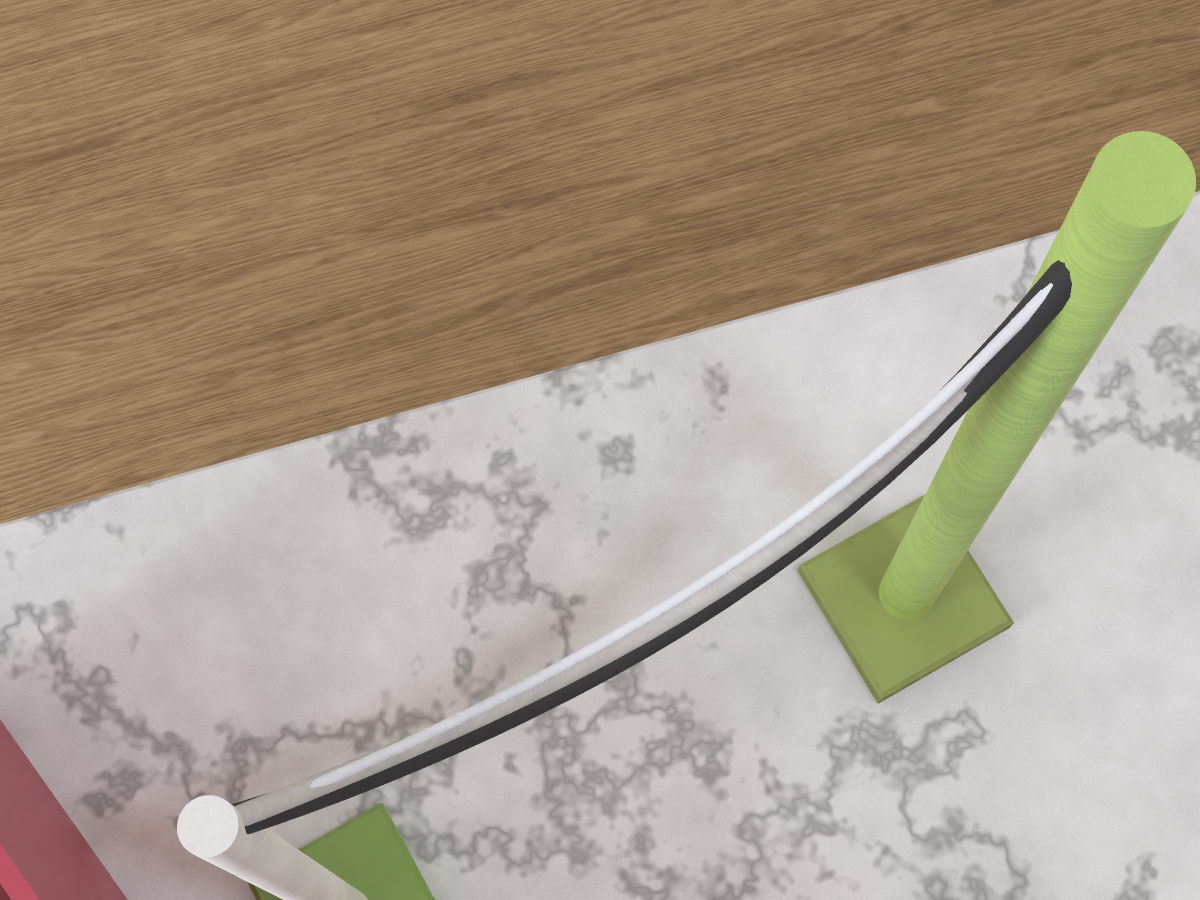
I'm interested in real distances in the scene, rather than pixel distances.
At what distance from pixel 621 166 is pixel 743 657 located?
38.37 inches

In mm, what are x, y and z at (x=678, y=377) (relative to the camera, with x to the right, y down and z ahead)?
(32, -30, 924)

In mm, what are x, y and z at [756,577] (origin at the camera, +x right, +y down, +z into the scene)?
(46, 37, 650)

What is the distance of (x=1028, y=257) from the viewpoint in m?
0.936

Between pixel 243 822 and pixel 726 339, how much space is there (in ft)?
1.338

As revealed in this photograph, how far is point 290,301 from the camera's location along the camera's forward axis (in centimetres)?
178.6

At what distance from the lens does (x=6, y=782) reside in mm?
798

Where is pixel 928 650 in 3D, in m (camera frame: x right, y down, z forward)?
(0.129, 0.079, 0.876)

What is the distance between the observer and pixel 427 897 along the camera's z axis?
2.800ft

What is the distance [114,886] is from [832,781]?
0.282 metres

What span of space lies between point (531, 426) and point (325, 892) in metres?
0.251

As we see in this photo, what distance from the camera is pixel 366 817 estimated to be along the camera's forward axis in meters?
0.862

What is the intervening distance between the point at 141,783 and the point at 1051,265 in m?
0.492

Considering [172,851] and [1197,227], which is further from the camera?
[1197,227]

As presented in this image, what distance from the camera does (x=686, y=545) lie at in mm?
904

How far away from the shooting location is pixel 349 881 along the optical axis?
0.855 m

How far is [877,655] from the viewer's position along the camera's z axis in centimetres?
87.6

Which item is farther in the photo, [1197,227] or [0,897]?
[1197,227]

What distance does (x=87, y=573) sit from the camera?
90.4 centimetres

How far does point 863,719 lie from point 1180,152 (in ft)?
1.451
